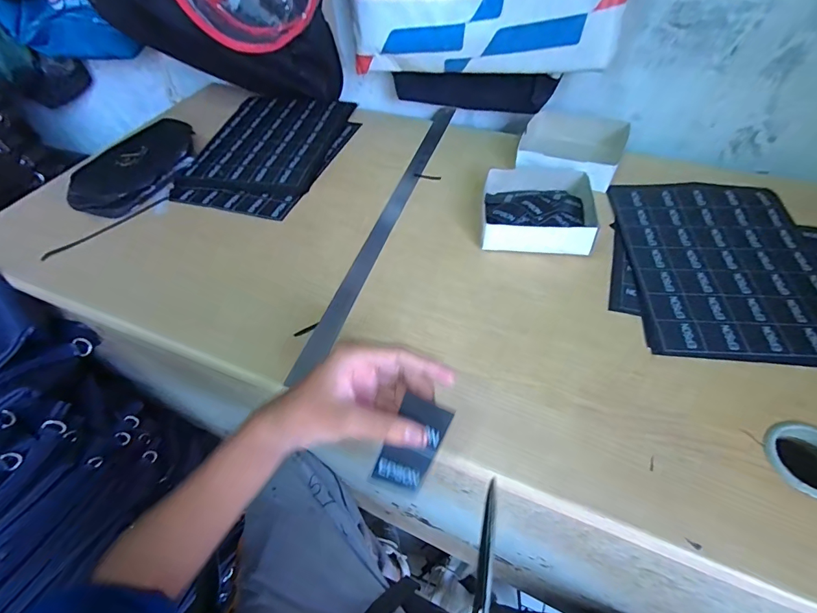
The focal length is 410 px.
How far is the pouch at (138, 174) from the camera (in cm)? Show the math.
Edge pixels: (74, 209), (192, 129)
Actual size: about 22.2 cm
Size in pixels = sqrt((192 - 74)^2 + (209 - 129)^2) = 143 px
Distance = focal length * actual size / size in pixels = 410 * 22.2 / 143 = 63.7 cm
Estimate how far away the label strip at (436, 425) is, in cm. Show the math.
Edge pixels: (431, 400), (394, 486)
Actual size: about 6.9 cm
Size in pixels = sqrt((431 - 394)^2 + (486 - 400)^2) = 94 px
Distance = focal length * actual size / size in pixels = 410 * 6.9 / 94 = 30.1 cm
